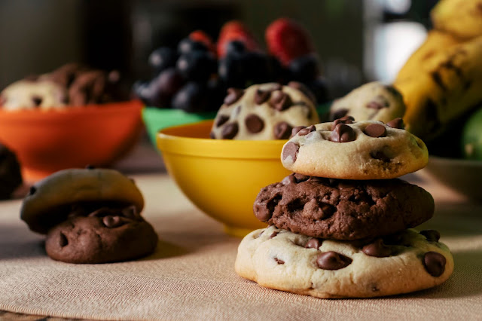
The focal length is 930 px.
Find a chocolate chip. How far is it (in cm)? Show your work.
Position in the image: (332, 261)
Edges: (316, 260), (351, 261)
Apparent size = sqrt((351 - 316)^2 + (261 - 260)^2) = 35 px
True size: about 1.2 cm
Depth = focal length * true size / apparent size = 930 * 1.2 / 35 = 31.9 cm
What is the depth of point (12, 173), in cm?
49.9
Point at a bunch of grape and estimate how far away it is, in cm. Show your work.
Position in the image: (230, 66)
Edges: (135, 84), (312, 51)
Apparent size = sqrt((312 - 135)^2 + (84 - 51)^2) = 180 px
True size: about 9.9 cm
Depth = focal length * true size / apparent size = 930 * 9.9 / 180 = 51.1 cm
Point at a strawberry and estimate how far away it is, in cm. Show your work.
Position in the image: (288, 40)
Edges: (266, 29), (311, 52)
Apparent size = sqrt((311 - 266)^2 + (52 - 29)^2) = 51 px
True size: about 3.0 cm
Depth = focal length * true size / apparent size = 930 * 3.0 / 51 = 54.7 cm
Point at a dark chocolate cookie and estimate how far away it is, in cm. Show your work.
Position in the image: (343, 207)
Edges: (253, 206), (432, 209)
Apparent size = sqrt((432 - 253)^2 + (209 - 206)^2) = 179 px
True size: about 6.4 cm
Depth = focal length * true size / apparent size = 930 * 6.4 / 179 = 33.3 cm
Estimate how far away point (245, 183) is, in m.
0.396
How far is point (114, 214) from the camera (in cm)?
38.6
